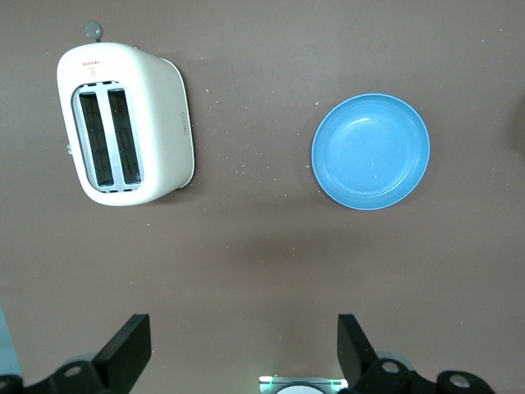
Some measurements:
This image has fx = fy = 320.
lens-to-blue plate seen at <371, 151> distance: 0.559 m.
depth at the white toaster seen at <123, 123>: 0.447 m.
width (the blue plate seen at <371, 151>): 0.200 m.
